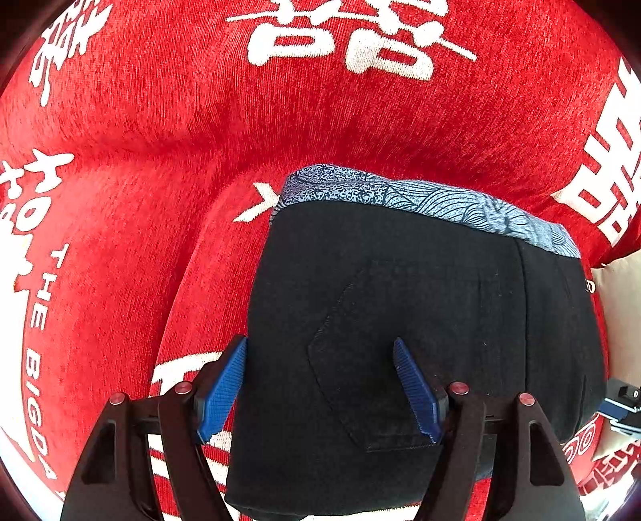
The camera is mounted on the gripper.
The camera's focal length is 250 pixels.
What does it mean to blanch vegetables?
Boil briefly, then chill quickly
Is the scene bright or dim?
The scene is brightly lit.
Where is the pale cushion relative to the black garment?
The pale cushion is to the right of the black garment.
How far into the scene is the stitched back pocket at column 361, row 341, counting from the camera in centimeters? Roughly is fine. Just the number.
11
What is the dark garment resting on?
Red printed fabric
